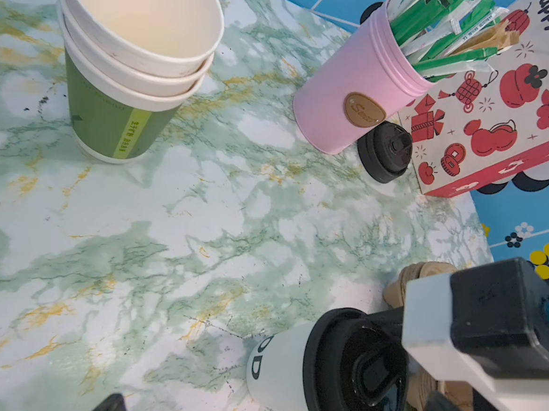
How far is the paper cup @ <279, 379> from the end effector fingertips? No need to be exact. 15 cm away.
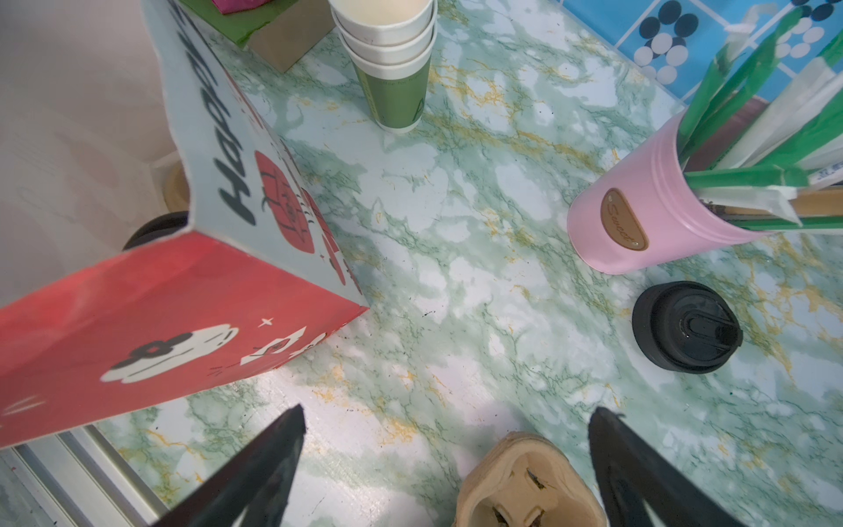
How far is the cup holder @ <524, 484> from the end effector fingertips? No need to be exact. 24 cm away.
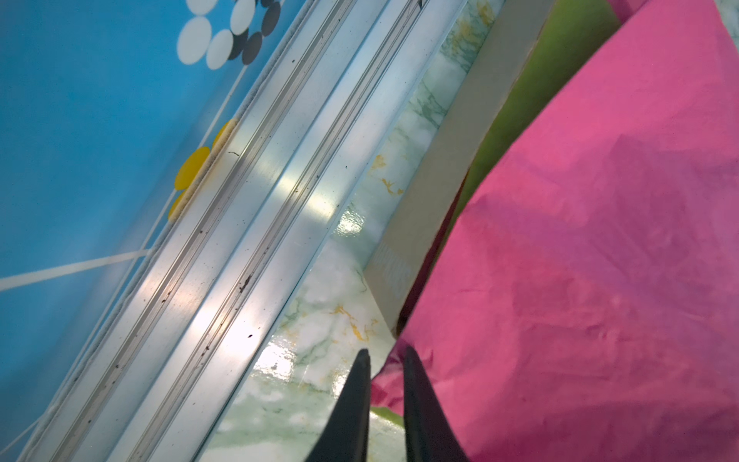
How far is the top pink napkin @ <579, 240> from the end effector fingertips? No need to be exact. 9 cm away.
